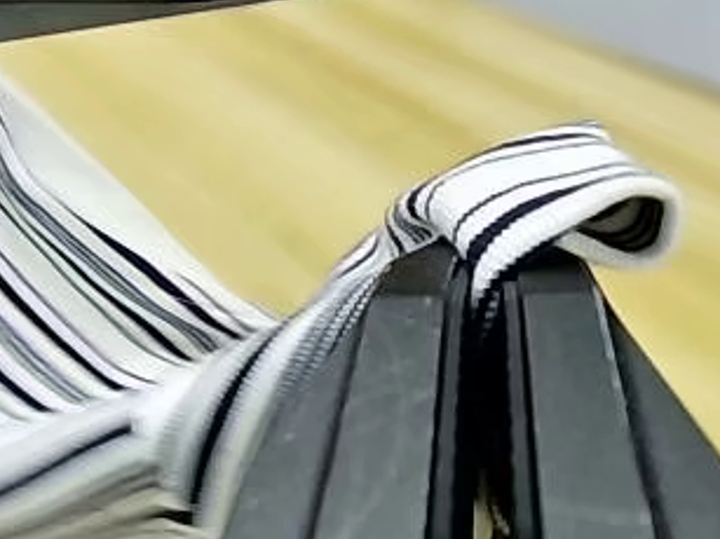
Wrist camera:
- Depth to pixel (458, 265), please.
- 3.2 in
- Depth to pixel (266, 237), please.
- 20.8 in
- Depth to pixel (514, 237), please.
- 3.3 in
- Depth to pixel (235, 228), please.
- 21.0 in
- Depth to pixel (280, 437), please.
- 2.6 in
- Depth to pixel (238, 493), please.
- 2.5 in
